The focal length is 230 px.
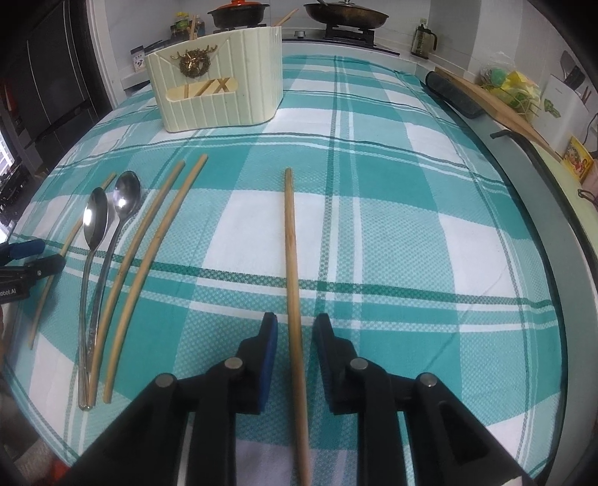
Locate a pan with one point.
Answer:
(344, 14)

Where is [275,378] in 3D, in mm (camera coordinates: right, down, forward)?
(-11, 64, 111)

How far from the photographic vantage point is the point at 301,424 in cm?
9.6

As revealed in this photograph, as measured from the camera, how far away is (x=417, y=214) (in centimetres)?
16.9

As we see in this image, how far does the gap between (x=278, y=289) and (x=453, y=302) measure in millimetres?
122

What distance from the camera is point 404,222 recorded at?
16.5 centimetres

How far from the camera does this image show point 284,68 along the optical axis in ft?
1.351

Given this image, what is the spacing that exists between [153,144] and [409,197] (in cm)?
31.2

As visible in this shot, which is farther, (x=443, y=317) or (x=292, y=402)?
(x=443, y=317)

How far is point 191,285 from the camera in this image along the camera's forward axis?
138mm

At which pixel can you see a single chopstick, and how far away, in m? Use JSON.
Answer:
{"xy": [292, 261], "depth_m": 0.147}

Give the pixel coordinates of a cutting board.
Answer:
(501,108)

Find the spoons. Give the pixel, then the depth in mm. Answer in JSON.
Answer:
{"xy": [127, 194], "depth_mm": 163}

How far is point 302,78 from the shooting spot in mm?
360

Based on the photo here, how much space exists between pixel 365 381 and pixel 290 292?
0.077 meters

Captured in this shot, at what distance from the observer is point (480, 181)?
203 mm

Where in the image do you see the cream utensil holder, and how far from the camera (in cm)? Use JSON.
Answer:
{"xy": [216, 78], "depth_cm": 18.5}

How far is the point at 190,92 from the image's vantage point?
19.9 centimetres

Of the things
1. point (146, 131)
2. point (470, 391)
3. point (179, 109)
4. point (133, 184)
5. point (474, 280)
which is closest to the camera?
point (470, 391)

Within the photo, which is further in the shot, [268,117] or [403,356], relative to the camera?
[268,117]

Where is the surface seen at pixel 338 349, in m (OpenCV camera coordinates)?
(0.017, 0.037, 0.086)

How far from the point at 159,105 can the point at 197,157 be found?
4.67 inches
